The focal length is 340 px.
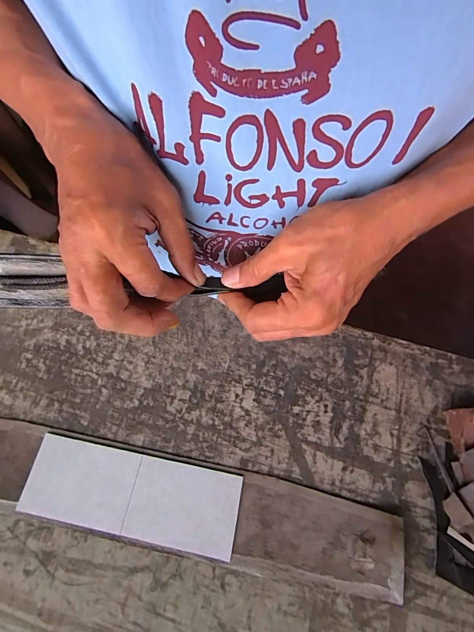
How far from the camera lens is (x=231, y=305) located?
24.3cm

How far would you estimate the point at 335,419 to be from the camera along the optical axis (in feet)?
1.447

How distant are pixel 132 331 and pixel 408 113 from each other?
196 millimetres

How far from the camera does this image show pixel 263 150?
0.202m

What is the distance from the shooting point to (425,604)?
1.199 feet

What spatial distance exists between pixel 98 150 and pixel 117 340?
1.090ft

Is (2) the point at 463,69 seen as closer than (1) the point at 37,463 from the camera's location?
Yes

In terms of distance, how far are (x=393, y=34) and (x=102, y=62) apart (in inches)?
5.85

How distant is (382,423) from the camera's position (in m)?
0.438

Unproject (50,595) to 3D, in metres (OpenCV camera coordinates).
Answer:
(-0.203, 0.304, 0.372)

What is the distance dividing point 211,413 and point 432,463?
27.8 cm

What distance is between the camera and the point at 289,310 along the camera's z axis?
21.2cm

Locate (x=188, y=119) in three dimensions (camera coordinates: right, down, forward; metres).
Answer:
(-0.028, -0.113, 0.197)

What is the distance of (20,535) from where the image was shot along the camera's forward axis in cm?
39.4

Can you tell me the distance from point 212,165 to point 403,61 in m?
0.112

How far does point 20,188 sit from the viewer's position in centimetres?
157.6

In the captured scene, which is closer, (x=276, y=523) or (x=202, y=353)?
(x=276, y=523)

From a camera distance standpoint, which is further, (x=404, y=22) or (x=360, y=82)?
(x=360, y=82)

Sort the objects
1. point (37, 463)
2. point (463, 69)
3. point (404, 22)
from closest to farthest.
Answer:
point (404, 22), point (463, 69), point (37, 463)

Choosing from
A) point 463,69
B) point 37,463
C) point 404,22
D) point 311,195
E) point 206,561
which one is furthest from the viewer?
point 37,463

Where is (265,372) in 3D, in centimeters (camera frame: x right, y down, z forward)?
(3.9, 7.7, 46.6)

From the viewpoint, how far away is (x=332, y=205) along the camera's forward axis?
209 millimetres
